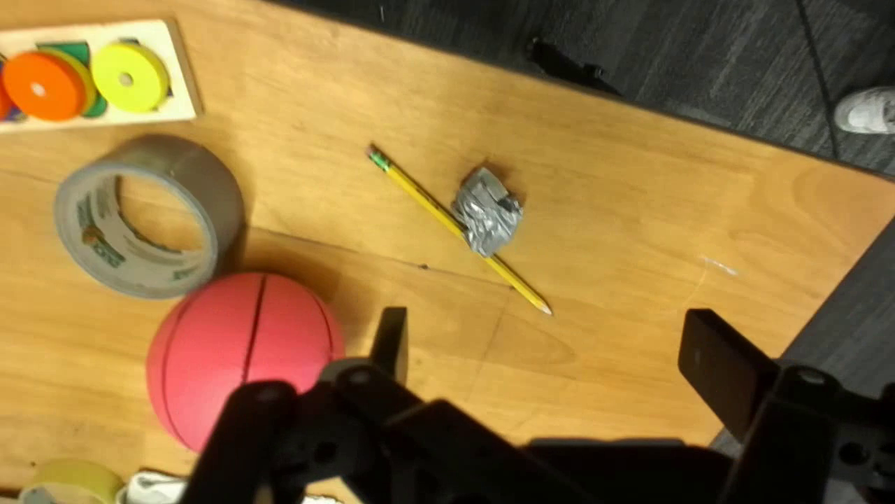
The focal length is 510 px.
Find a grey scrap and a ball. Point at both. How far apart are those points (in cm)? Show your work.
Grey scrap: pixel (486, 207), depth: about 31.9 cm
Ball: pixel (249, 331), depth: about 29.3 cm
Difference across the image: about 15.5 cm
Depth difference = 31.9 - 29.3 = 2.6 cm
Distance = sqrt(difference across the image^2 + depth difference^2) = sqrt(15.5^2 + 2.6^2) = 15.7 cm
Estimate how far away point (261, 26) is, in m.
0.285
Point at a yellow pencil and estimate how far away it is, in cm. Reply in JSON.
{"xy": [396, 173], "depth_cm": 32.3}
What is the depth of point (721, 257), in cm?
36.3
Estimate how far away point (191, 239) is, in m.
0.355
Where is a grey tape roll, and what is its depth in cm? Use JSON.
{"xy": [147, 270], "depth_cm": 33.7}
